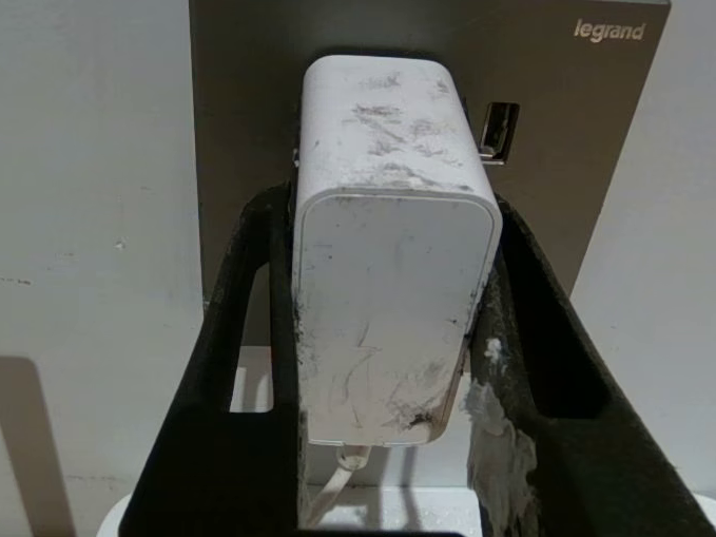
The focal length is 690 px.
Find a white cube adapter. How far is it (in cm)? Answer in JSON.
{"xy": [392, 270], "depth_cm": 10.3}
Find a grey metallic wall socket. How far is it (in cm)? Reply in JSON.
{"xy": [567, 113], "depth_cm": 14.3}
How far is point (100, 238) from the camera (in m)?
0.169
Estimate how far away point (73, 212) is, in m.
0.165
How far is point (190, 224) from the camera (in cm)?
16.6
